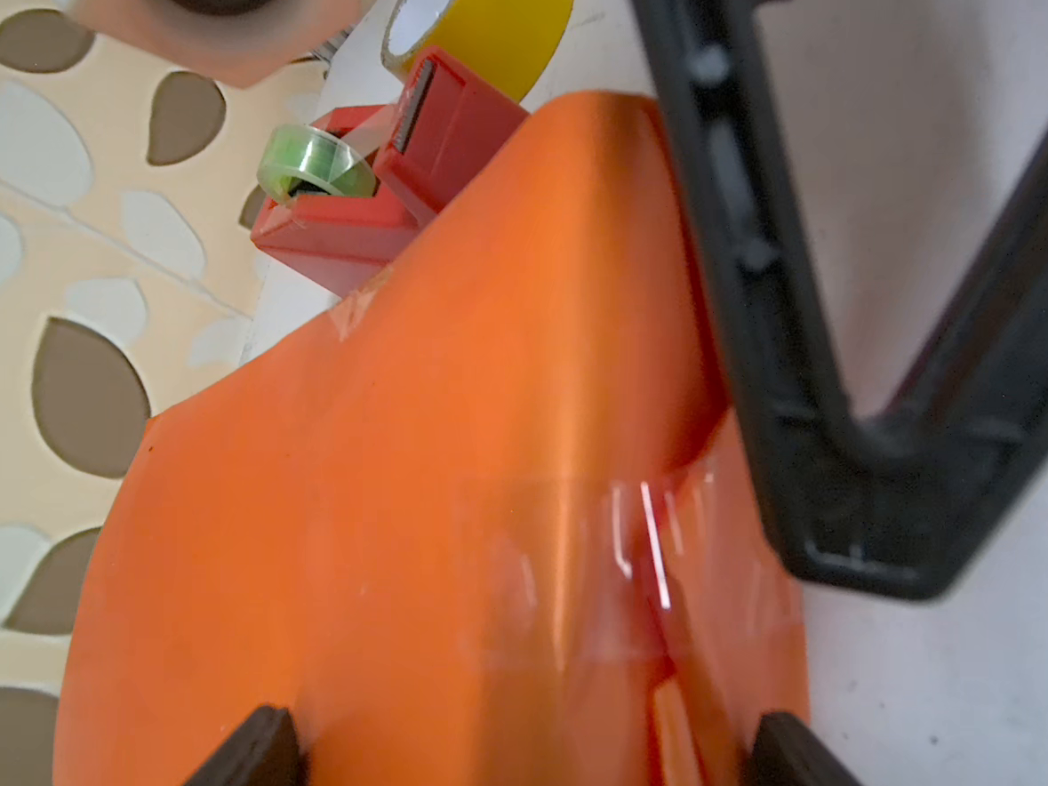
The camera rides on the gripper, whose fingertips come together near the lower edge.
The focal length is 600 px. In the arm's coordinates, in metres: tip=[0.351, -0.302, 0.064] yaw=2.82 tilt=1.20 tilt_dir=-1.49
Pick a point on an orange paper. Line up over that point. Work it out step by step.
Orange paper: pixel (419, 480)
Where the gripper would land: (526, 759)
Offset right in the image ≈ 0.004 m
Offset up in the image ≈ 0.034 m
Image right, in the arm's axes = (cos(yaw), sin(yaw)) = (cos(2.82), sin(2.82)) = (-0.949, 0.316)
Image up, in the arm's axes = (-sin(yaw), cos(yaw)) = (-0.316, -0.949)
Move = offset right * image right + offset up * image up = 0.004 * (-0.949, 0.316) + 0.034 * (-0.316, -0.949) = (-0.015, -0.031) m
New position = tip + move = (0.351, -0.302) + (-0.015, -0.031) = (0.336, -0.333) m
Distance to move = sqrt((-0.015)^2 + (-0.031)^2) = 0.034 m
Lined up before moving (within 0.02 m)? 0.034 >= 0.02, so no
